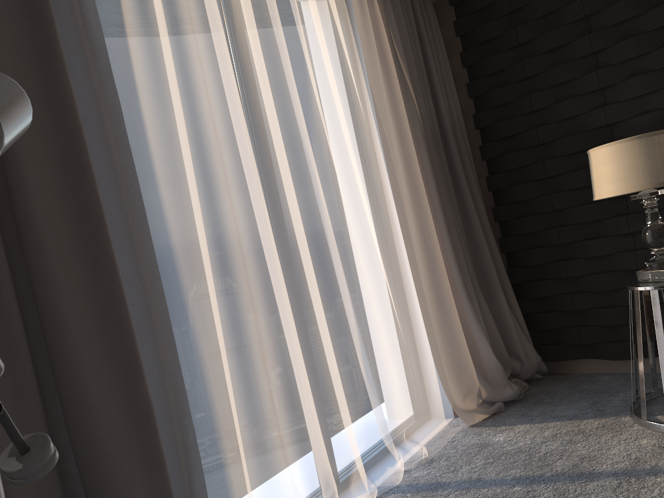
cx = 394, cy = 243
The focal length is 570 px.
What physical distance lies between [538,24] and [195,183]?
2.33 m

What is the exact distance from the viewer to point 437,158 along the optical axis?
3.19 metres

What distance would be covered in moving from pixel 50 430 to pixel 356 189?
1.57 meters

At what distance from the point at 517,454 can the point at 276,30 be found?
203 centimetres

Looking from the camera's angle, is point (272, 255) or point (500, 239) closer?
point (272, 255)

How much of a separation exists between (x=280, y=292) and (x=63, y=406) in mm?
844

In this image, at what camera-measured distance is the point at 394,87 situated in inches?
117

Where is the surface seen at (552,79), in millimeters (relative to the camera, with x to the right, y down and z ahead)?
(894, -929, 3235)

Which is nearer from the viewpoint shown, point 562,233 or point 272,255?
point 272,255

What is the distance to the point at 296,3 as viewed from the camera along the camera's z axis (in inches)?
94.9

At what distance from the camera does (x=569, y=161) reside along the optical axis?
3.26m

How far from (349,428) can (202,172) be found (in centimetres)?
109

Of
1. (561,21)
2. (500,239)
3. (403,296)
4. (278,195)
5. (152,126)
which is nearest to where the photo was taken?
(152,126)

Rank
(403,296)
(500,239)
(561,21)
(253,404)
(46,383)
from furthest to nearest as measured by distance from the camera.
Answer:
(500,239)
(561,21)
(403,296)
(253,404)
(46,383)

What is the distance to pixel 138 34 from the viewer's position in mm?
1755

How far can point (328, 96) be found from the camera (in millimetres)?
2543

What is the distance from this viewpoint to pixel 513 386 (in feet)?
10.2

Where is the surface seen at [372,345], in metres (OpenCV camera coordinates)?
(-0.10, 0.45, 2.50)

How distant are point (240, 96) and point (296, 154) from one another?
1.02ft

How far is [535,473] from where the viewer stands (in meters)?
2.26

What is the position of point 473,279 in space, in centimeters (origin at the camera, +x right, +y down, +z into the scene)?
(44, 21, 322)

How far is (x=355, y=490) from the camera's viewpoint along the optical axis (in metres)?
2.17

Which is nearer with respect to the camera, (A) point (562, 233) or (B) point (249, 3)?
(B) point (249, 3)
